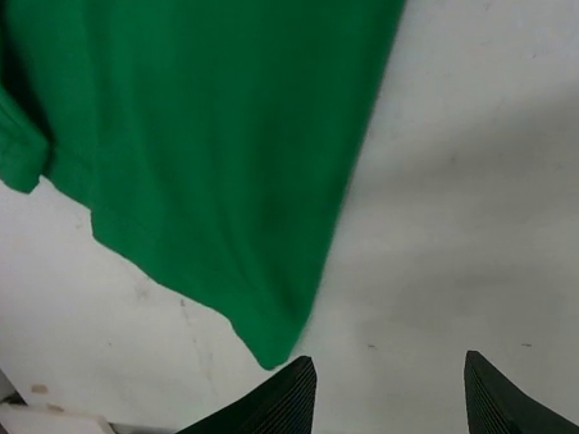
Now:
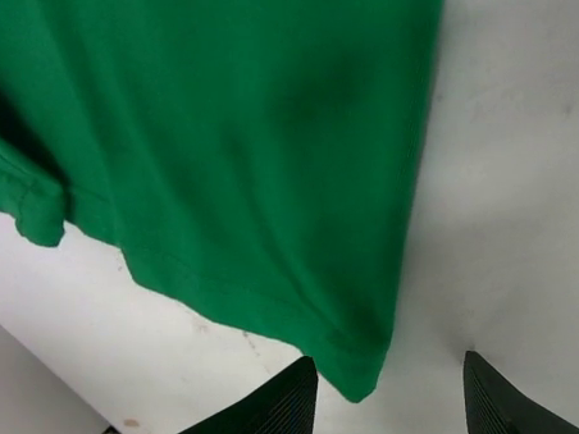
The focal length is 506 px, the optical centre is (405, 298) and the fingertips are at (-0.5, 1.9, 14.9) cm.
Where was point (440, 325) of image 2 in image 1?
[345, 308]
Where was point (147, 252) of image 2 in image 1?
[114, 215]
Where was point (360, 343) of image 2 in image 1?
[283, 318]
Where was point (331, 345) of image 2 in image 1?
[258, 316]
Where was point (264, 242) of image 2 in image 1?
[219, 221]
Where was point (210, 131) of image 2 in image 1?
[196, 125]
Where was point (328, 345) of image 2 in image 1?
[255, 316]
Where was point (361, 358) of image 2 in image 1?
[281, 331]
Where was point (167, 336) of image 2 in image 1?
[106, 295]
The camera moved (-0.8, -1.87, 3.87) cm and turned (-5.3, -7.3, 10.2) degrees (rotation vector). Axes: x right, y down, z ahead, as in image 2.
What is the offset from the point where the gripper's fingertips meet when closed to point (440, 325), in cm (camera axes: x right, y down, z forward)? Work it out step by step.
Same point in image 1: (345, 308)
Lens distortion: small
Without the rotation = (345, 308) rotated by (5.3, 7.3, -10.2) degrees = (408, 266)
Disparity in y = 266 - 325 = -59 px
Pixels from centre = 266 - 298 = -32 px
Depth = (focal length · move down - pixels from centre · move ahead) / disparity = (506 · (-1.87) - (-32) · 3.87) / (-59) = (-946.22 - (-123.84)) / (-59) = -822.38 / (-59) = 13.9 cm
Right of the camera = (x - centre x) · depth / focal length = (440 - 405) · 13.9 / 506 = 1.0 cm
Down from the camera = (y - centre y) · depth / focal length = (325 - 298) · 13.9 / 506 = 0.7 cm
From the fingertips = (right, down, depth) - fingertips = (1.0, 0.7, 13.9) - (-0.5, 1.9, 14.9) = (1.5, -1.2, -1.0) cm
If I closed now, would that point be between the fingertips? maybe
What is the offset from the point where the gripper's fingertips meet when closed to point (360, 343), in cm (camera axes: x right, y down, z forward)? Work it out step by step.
Same point in image 1: (283, 318)
Lens distortion: small
Without the rotation = (283, 318) rotated by (5.3, 7.3, -10.2) degrees = (351, 287)
Disparity in y = 287 - 343 = -56 px
Pixels from centre = 287 - 298 = -11 px
Depth = (focal length · move down - pixels from centre · move ahead) / disparity = (506 · (-1.87) - (-11) · 3.87) / (-56) = (-946.22 - (-42.57)) / (-56) = -903.65 / (-56) = 16.1 cm
Right of the camera = (x - centre x) · depth / focal length = (360 - 405) · 16.1 / 506 = -1.4 cm
Down from the camera = (y - centre y) · depth / focal length = (343 - 298) · 16.1 / 506 = 1.4 cm
From the fingertips = (right, down, depth) - fingertips = (-1.4, 1.4, 16.1) - (-0.5, 1.9, 14.9) = (-0.9, -0.5, 1.2) cm
If I closed now, would that point be between the fingertips? maybe
